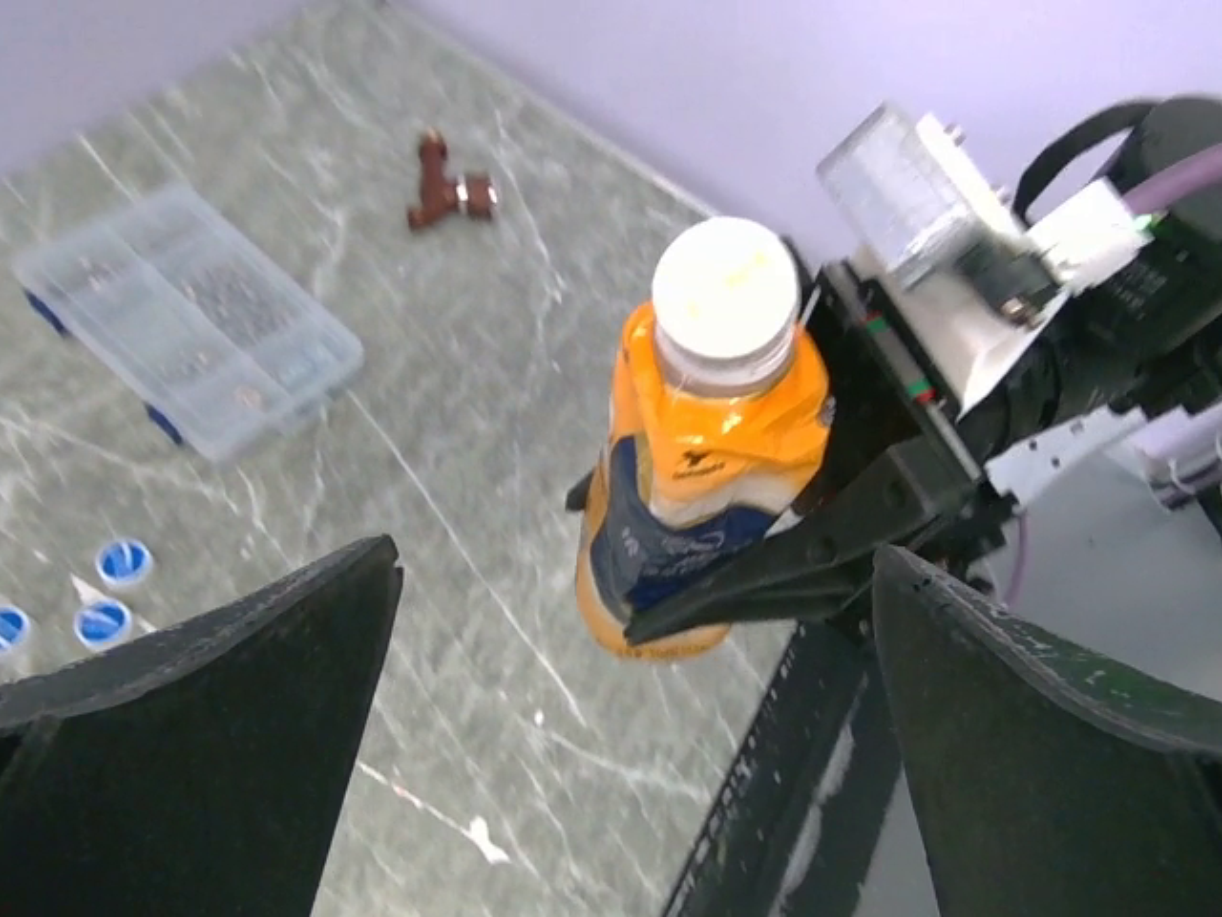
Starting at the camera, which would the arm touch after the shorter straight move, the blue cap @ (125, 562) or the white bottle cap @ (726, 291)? the white bottle cap
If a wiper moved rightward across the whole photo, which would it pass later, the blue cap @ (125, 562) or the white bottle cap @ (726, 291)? the white bottle cap
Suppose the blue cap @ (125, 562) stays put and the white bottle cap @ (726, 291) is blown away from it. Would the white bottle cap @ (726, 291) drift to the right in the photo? yes
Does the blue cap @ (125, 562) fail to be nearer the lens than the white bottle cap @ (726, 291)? yes
